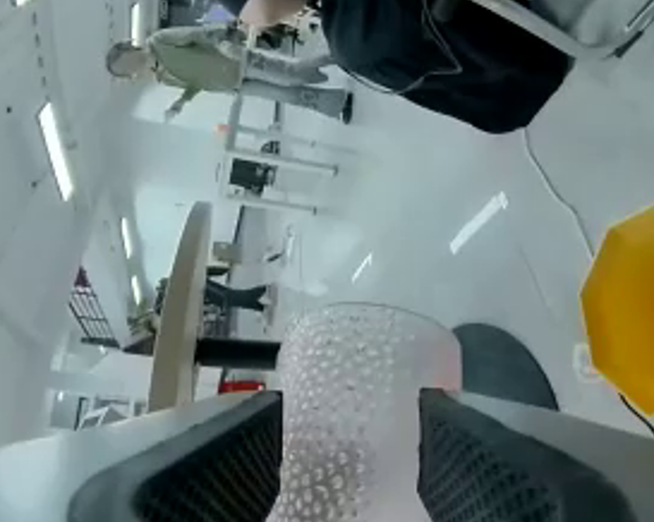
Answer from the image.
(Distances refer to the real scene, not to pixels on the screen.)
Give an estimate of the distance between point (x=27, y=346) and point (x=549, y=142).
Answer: roughly 16.6 ft
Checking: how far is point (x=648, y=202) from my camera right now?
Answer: roughly 1.7 ft
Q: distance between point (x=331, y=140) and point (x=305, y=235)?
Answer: roughly 2.8 ft
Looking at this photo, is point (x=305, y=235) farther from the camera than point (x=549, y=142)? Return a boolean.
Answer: true
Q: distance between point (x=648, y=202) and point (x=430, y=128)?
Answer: roughly 3.1 ft
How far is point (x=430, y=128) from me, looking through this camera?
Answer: roughly 4.3 ft
